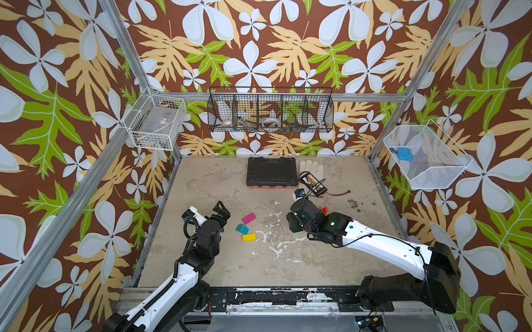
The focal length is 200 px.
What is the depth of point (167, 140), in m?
0.79
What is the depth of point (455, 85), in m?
0.72
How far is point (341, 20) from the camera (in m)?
0.73
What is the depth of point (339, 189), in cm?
108.8
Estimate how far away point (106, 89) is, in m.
0.70
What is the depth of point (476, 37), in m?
0.65
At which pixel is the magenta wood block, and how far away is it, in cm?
(251, 217), 97.0 cm
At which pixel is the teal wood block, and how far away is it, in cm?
(242, 228), 91.4 cm
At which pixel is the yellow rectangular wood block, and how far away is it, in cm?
(246, 237), 90.7 cm
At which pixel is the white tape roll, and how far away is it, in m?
(270, 122), 1.006 m
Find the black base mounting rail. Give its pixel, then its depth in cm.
(216, 300), 75.5 cm
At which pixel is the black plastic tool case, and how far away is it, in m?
(281, 173), 1.098 m
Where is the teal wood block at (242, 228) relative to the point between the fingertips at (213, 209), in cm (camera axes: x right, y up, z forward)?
10.9, -10.3, 8.8
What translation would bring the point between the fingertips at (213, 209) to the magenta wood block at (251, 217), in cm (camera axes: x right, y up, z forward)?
14.6, -6.4, 14.3
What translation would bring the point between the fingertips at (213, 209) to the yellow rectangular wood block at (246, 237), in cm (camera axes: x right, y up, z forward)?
12.7, -14.2, 8.1
